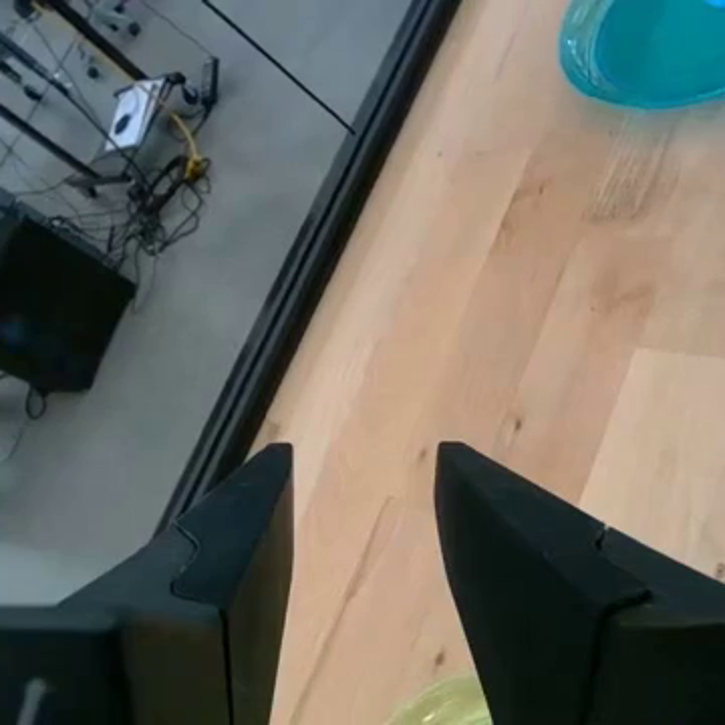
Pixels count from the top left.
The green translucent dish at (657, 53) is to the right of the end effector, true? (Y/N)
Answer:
Y.
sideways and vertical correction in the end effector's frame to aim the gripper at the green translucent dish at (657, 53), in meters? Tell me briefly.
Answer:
Shift 0.178 meters to the right and 0.097 meters up.
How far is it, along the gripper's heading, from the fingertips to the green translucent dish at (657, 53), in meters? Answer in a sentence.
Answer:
Along where the gripper points, the separation between its tips and the green translucent dish at (657, 53) is 0.286 meters.
